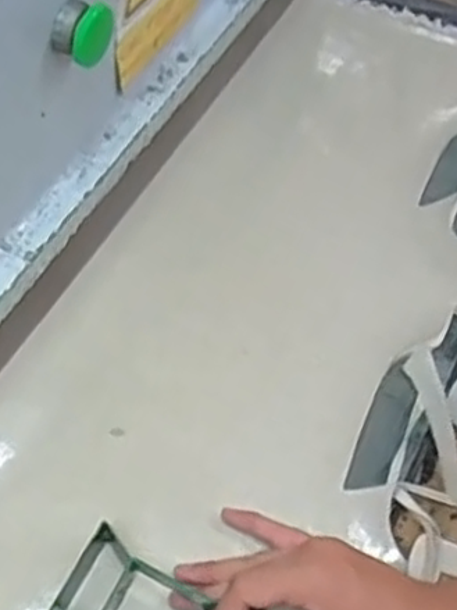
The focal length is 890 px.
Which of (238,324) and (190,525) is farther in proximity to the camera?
(238,324)

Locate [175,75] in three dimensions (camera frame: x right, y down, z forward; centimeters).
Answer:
(-4.3, -18.5, 71.9)

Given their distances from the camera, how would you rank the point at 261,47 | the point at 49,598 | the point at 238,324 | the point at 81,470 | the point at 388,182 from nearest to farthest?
1. the point at 49,598
2. the point at 81,470
3. the point at 238,324
4. the point at 388,182
5. the point at 261,47

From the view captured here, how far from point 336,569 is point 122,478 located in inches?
6.52

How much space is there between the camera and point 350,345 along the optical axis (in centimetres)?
68.2

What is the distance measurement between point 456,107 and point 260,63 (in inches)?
7.36

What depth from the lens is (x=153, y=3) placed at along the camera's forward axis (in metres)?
0.66

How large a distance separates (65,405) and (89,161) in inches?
6.98

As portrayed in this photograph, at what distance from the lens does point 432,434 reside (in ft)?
2.11

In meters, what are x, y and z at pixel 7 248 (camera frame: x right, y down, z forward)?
(-0.148, -0.038, 0.588)

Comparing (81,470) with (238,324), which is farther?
(238,324)

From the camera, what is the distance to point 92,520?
58.3cm

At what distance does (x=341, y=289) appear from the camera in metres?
0.71

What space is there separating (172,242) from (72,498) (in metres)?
0.23

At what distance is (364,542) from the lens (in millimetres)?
584

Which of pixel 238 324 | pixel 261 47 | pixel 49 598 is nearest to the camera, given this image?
pixel 49 598

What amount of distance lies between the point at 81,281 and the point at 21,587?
0.24 metres

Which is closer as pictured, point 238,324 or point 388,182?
point 238,324

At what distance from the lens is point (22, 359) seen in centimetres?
64.0

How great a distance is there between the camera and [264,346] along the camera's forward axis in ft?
2.21

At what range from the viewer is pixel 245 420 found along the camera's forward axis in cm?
62.9

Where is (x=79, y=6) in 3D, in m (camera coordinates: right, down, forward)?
(-0.091, -0.183, 0.541)

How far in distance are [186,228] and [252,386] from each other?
15.3cm
